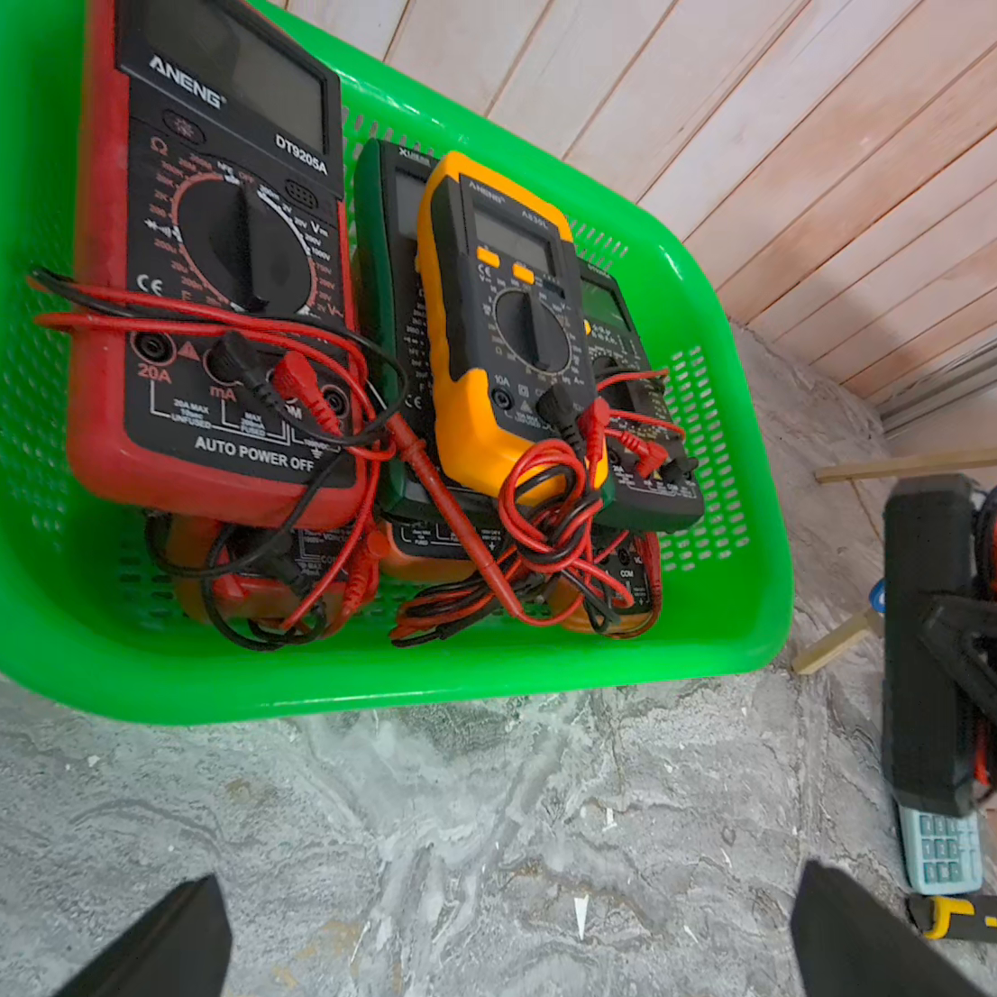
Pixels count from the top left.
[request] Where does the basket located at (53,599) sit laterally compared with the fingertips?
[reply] 12.1 cm to the left.
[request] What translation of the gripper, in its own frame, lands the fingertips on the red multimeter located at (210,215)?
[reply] 9.3 cm to the left / 9.1 cm up / 15.1 cm forward.
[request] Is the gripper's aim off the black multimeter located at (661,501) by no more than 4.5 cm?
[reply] No.
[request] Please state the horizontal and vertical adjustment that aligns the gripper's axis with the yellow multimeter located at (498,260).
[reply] 0.4 cm to the left / 7.6 cm up.
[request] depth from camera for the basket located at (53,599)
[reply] 16.0 cm.
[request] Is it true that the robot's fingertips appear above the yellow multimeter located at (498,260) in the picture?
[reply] No.
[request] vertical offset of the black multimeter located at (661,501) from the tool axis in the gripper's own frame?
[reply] 2.5 cm down.
